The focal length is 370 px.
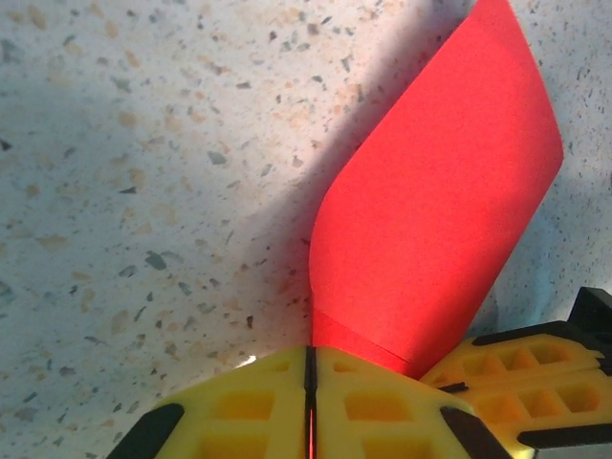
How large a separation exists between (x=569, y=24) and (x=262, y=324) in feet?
0.578

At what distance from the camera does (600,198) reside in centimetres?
20.5

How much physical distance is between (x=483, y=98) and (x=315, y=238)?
0.075m

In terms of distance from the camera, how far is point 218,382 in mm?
70

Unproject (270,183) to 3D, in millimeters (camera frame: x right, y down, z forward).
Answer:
(-9, -11, 93)

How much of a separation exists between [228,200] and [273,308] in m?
0.032

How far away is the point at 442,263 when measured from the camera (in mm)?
131

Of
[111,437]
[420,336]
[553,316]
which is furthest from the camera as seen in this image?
[553,316]

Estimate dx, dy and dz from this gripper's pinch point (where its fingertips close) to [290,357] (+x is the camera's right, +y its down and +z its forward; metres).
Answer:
(-0.005, -0.006, -0.011)

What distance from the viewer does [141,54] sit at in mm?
73

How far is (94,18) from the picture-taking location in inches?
2.67

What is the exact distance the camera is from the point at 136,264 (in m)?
0.079

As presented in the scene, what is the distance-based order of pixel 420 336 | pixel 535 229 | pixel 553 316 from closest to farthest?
pixel 420 336, pixel 535 229, pixel 553 316

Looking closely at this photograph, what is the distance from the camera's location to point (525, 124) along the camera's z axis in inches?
5.31

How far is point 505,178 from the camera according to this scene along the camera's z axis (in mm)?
137

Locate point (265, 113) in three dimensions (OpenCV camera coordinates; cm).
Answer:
(-1.0, -2.8, 8.9)

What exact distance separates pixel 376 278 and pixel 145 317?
67 millimetres

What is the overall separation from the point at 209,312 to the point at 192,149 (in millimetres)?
39

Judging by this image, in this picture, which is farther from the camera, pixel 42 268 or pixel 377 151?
pixel 377 151

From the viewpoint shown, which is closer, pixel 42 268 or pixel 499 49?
pixel 42 268

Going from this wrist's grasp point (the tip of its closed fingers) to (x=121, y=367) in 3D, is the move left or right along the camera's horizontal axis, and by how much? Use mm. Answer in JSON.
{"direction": "left", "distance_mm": 42}

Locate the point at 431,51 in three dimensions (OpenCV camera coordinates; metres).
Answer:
(0.039, -0.056, 0.115)

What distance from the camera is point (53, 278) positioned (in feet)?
0.234

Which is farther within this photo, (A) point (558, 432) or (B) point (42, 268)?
(A) point (558, 432)

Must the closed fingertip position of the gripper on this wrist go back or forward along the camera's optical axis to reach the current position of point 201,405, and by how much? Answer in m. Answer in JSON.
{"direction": "back", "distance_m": 0.030}

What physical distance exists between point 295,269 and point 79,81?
2.52 inches

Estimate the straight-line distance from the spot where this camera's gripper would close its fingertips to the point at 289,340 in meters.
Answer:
0.013
